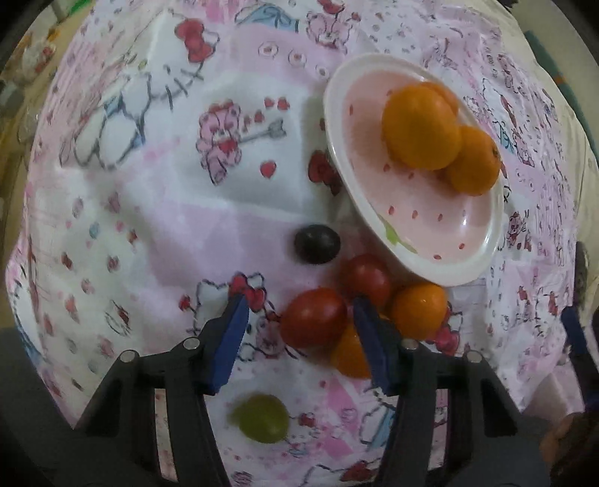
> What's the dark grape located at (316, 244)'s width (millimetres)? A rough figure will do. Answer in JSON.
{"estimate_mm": 27}
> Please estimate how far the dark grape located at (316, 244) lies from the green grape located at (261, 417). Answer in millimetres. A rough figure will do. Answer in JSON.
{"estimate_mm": 104}
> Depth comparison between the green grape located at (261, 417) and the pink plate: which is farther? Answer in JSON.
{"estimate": "pink plate"}
